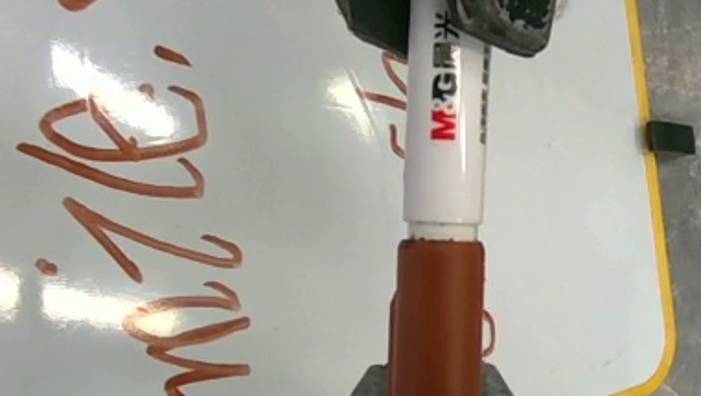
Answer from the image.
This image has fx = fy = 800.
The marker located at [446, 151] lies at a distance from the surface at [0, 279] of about 6.1 inches.
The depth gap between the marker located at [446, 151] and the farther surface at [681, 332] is 10.4 inches.
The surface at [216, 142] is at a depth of 9.6 inches.
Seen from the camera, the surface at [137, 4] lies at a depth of 9.3 inches.
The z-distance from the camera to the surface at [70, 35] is 8.9 inches.
